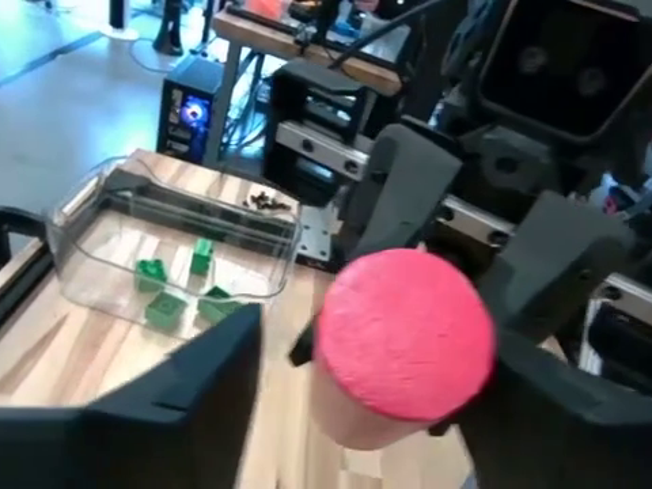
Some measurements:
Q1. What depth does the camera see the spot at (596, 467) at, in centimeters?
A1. I'd say 5.5 cm.

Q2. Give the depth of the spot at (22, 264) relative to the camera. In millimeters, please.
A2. About 466 mm.

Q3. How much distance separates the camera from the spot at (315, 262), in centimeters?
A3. 65.3 cm, roughly.

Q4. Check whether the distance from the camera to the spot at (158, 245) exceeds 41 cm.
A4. yep

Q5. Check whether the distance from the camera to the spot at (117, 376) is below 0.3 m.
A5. nope

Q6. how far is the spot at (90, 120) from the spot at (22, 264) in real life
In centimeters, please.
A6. approx 223.2 cm

